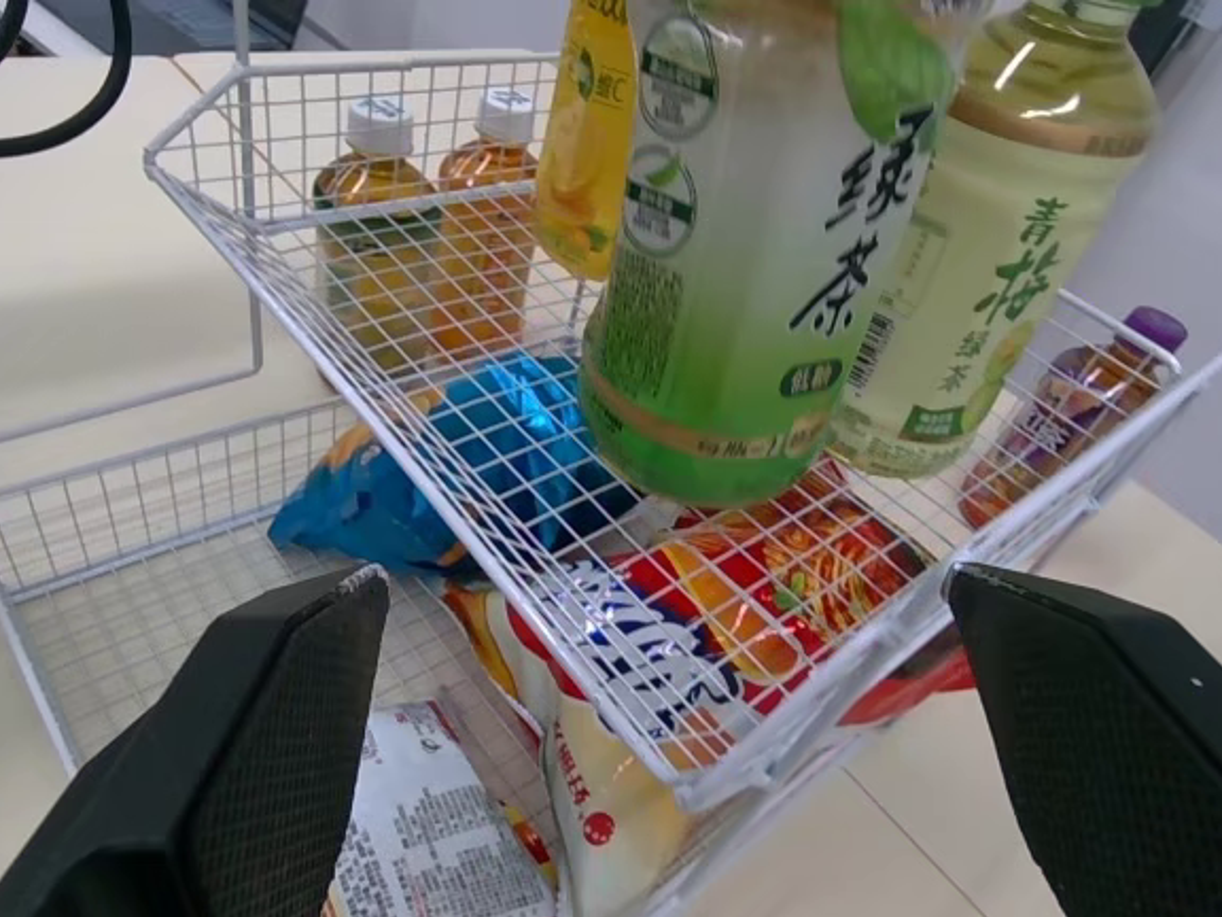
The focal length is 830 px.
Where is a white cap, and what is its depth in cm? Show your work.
Location: (378, 117)
Opposite edges: (348, 126), (412, 126)
Size in pixels = 412 - 348 = 64 px
True size ~ 2.7 cm
Depth = focal length * true size / size in pixels = 830 * 2.7 / 64 = 35.0 cm
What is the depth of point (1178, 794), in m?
0.06
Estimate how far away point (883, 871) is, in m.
0.34
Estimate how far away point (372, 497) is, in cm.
27.2
